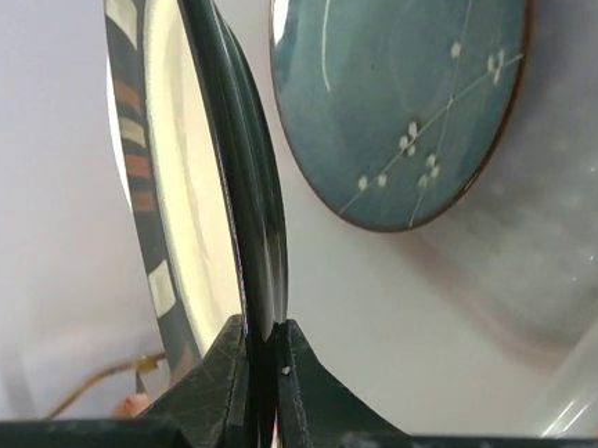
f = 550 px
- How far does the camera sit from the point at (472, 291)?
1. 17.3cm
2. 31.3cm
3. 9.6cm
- 2.
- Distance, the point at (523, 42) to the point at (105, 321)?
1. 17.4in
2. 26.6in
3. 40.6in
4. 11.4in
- 2.
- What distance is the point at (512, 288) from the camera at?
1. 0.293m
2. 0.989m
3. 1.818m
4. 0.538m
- 1.
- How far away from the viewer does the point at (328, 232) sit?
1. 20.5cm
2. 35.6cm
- 2.
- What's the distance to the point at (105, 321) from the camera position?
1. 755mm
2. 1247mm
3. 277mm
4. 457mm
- 1.
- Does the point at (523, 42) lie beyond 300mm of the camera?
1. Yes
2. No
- 2.
